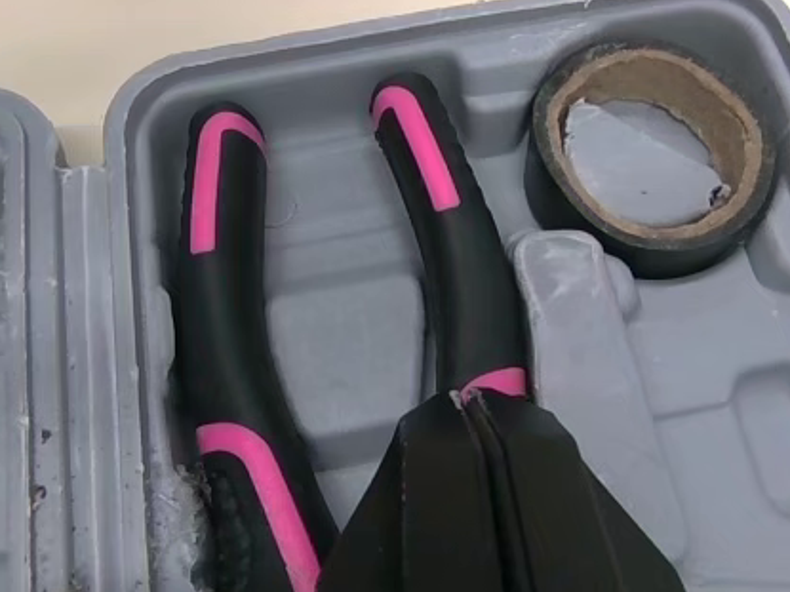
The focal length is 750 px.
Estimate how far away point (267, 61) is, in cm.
12.7
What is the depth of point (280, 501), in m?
0.102
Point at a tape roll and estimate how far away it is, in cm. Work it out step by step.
Position in the image: (657, 75)
Edges: (536, 98), (760, 217)
Size in pixels = sqrt((760 - 536)^2 + (217 - 98)^2) = 254 px
Actual size: about 4.1 cm
Distance from the camera = focal length * actual size / size in pixels = 750 * 4.1 / 254 = 12.1 cm
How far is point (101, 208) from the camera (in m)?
0.119
